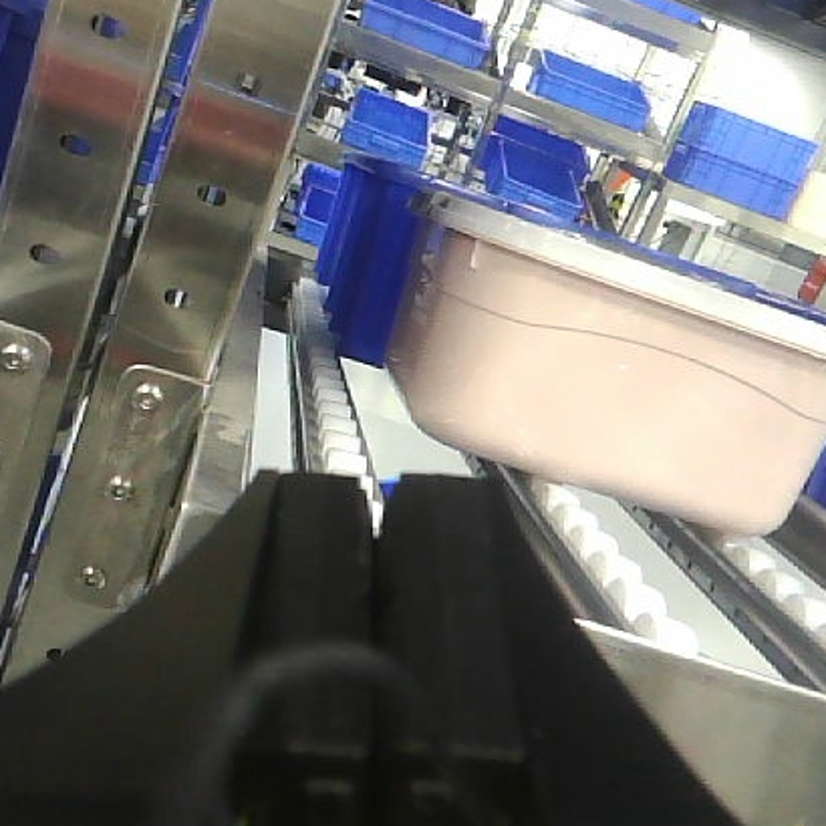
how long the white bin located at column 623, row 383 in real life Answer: 30.3 cm.
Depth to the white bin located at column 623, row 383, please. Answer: 61.3 cm.
